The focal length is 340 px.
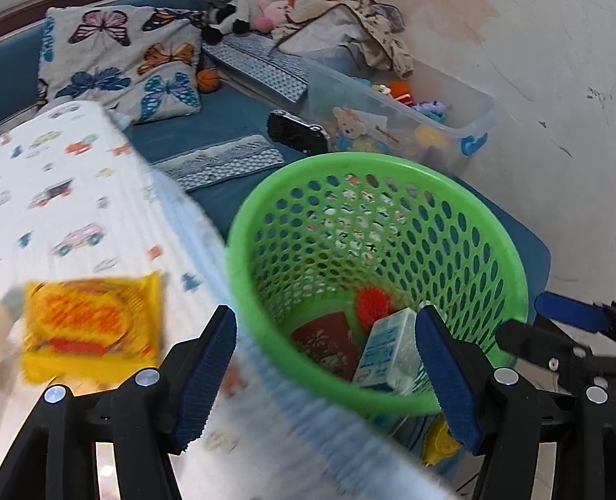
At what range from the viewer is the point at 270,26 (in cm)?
92.3

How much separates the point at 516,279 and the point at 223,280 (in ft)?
0.837

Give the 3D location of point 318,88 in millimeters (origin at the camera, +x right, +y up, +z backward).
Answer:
(22, 384, -740)

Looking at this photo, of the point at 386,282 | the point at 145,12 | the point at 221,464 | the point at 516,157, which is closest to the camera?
the point at 221,464

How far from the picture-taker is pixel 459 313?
1.152ft

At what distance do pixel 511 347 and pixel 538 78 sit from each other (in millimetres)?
763

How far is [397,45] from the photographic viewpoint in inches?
29.54

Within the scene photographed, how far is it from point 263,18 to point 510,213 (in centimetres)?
98.6

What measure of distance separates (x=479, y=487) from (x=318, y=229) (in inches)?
14.33

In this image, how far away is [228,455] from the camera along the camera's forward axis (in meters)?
0.166

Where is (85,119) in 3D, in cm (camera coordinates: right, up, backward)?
(-30.6, 17.0, -36.3)

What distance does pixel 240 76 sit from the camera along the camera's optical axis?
1.008 meters

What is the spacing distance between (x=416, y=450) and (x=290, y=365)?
0.377 meters

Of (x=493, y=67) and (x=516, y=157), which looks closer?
(x=493, y=67)

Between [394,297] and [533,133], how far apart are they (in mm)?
589

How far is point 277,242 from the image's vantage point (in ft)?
1.149

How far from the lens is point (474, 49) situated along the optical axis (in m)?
0.662

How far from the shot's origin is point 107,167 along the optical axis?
12.13 inches

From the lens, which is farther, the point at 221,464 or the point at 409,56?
the point at 409,56

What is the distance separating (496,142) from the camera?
0.752 meters

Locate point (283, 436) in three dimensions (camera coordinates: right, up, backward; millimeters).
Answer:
(-16, -110, -178)

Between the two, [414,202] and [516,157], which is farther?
[516,157]

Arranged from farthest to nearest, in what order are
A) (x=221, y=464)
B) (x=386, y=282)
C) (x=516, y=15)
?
(x=516, y=15) > (x=386, y=282) > (x=221, y=464)
